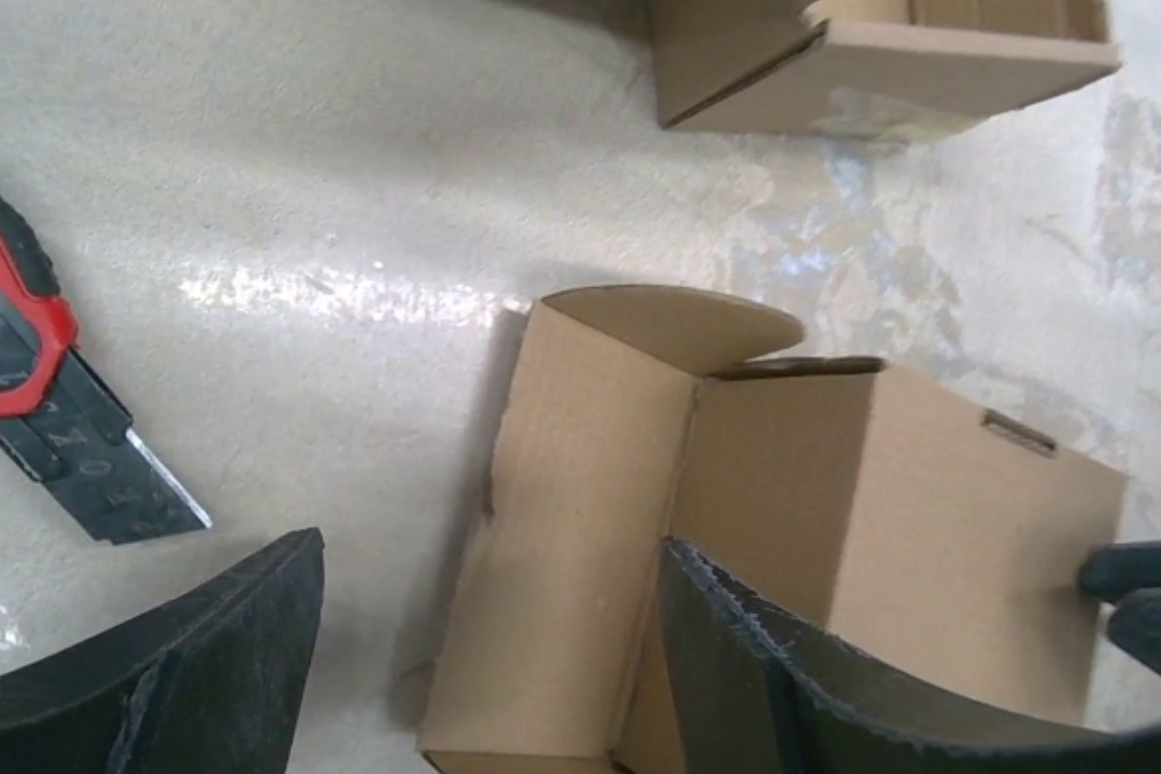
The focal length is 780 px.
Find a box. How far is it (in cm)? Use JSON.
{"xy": [873, 41], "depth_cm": 16.3}
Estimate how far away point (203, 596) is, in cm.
10.9
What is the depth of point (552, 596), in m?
0.195
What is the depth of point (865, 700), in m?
0.077
